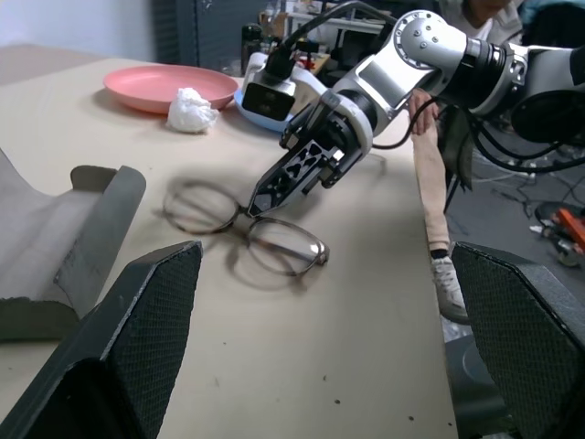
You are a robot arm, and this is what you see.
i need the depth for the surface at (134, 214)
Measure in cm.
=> approx. 30.2 centimetres
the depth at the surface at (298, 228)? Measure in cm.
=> approx. 30.7 centimetres
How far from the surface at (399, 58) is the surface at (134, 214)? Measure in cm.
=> approx. 27.1 centimetres
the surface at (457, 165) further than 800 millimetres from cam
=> yes
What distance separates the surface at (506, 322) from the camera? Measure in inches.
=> approx. 3.0 inches
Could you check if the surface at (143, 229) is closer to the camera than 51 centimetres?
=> yes
